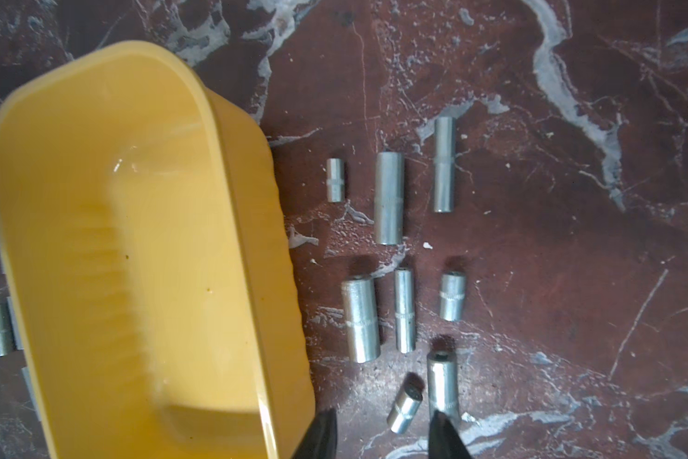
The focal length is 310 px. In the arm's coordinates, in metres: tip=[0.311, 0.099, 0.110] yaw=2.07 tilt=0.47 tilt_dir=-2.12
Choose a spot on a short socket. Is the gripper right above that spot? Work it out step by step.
Short socket: pixel (406, 406)
Going straight down, the gripper lands at: (420, 326)
Error right in the image ~ -0.007 m
Error up in the image ~ -0.044 m
Image right, in the arm's axes = (cos(yaw), sin(yaw)) = (cos(2.07), sin(2.07)) = (-0.479, 0.878)
Image up, in the arm's axes = (-sin(yaw), cos(yaw)) = (-0.878, -0.479)
Move = error right * image right + error up * image up = -0.007 * (-0.479, 0.878) + (-0.044) * (-0.878, -0.479) = (0.042, 0.015) m
Target = tip + move = (0.311, 0.099) + (0.042, 0.015) = (0.353, 0.114) m
Distance to move = sqrt(0.042**2 + 0.015**2) = 0.045 m
Lined up (within 0.02 m)? 0.045 >= 0.02, so no
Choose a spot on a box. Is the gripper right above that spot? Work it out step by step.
Box: pixel (133, 274)
Going straight down, the gripper lands at: (420, 326)
Error right in the image ~ -0.220 m
Error up in the image ~ 0.022 m
Image right, in the arm's axes = (cos(yaw), sin(yaw)) = (cos(2.07), sin(2.07)) = (-0.479, 0.878)
Image up, in the arm's axes = (-sin(yaw), cos(yaw)) = (-0.878, -0.479)
Move = error right * image right + error up * image up = -0.220 * (-0.479, 0.878) + 0.022 * (-0.878, -0.479) = (0.086, -0.204) m
Target = tip + move = (0.311, 0.099) + (0.086, -0.204) = (0.397, -0.105) m
Distance to move = sqrt(0.086**2 + (-0.204)**2) = 0.221 m
Lined up (within 0.02 m)? 0.221 >= 0.02, so no
